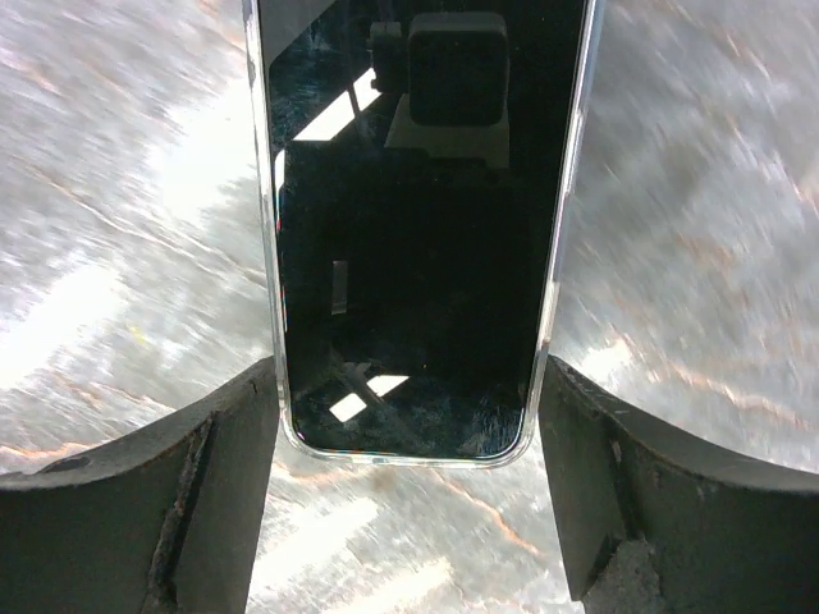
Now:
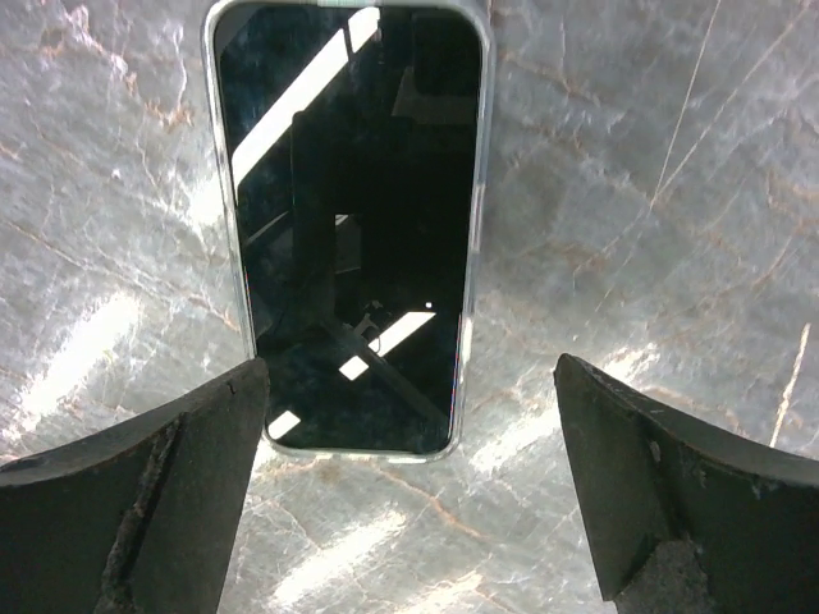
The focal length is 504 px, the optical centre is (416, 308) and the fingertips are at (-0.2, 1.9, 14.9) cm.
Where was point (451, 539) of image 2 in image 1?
[506, 555]
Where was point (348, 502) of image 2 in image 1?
[400, 513]
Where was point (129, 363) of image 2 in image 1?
[164, 348]
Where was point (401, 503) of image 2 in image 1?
[458, 516]
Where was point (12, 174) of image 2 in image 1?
[45, 110]
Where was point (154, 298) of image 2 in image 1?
[204, 273]
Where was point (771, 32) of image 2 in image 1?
out of view
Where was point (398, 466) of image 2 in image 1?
[461, 475]
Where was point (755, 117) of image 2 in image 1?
out of view
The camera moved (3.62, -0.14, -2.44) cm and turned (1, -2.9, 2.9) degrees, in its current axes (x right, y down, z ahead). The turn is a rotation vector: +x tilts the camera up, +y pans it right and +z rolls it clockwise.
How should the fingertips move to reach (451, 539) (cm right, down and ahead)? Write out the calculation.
In image 1: (506, 555)
Lens distortion: small
Without the rotation = (506, 555) rotated by (-1, 2.9, -2.9) degrees = (546, 563)
Disparity in x = 546 - 451 = 95 px
Pixels from centre = 546 - 416 = 130 px
Depth = (focal length · move right - pixels from centre · move ahead) / disparity = (504 · 3.62 - 130 · (-2.44)) / 95 = (1824.48 - (-317.2)) / 95 = 2141.68 / 95 = 22.5 cm
Right of the camera = (x - centre x) · depth / focal length = (451 - 416) · 22.5 / 504 = 1.6 cm
Down from the camera = (y - centre y) · depth / focal length = (539 - 308) · 22.5 / 504 = 10.3 cm
Offset = (right, down, depth) - fingertips = (1.6, 10.3, 22.5) - (-0.2, 1.9, 14.9) = (1.8, 8.4, 7.6) cm
Between the fingers? no
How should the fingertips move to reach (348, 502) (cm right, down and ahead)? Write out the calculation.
In image 1: (400, 513)
Lens distortion: small
Without the rotation = (400, 513) rotated by (-1, 2.9, -2.9) degrees = (436, 523)
Disparity in x = 436 - 348 = 88 px
Pixels from centre = 436 - 416 = 20 px
Depth = (focal length · move right - pixels from centre · move ahead) / disparity = (504 · 3.62 - 20 · (-2.44)) / 88 = (1824.48 - (-48.8)) / 88 = 1873.28 / 88 = 21.3 cm
Right of the camera = (x - centre x) · depth / focal length = (348 - 416) · 21.3 / 504 = -2.9 cm
Down from the camera = (y - centre y) · depth / focal length = (502 - 308) · 21.3 / 504 = 8.2 cm
Offset = (right, down, depth) - fingertips = (-2.9, 8.2, 21.3) - (-0.2, 1.9, 14.9) = (-2.7, 6.3, 6.4) cm
Between the fingers? no
